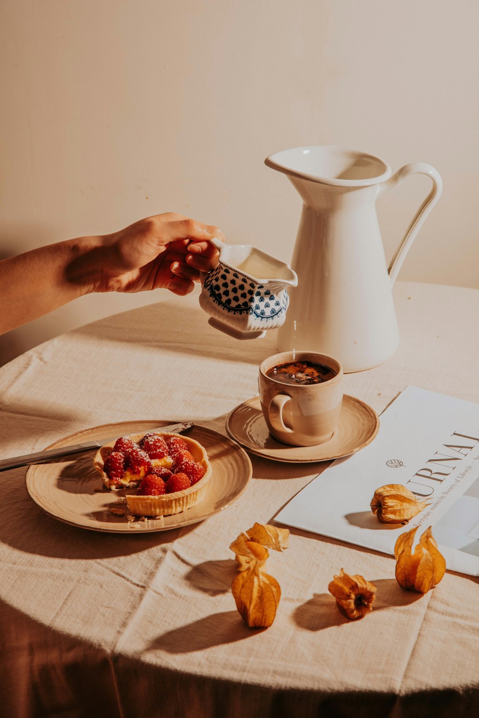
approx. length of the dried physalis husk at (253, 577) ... 8.4 centimetres.
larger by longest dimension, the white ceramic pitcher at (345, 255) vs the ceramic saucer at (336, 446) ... The white ceramic pitcher.
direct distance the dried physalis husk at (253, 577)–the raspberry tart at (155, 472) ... 16.8 centimetres.
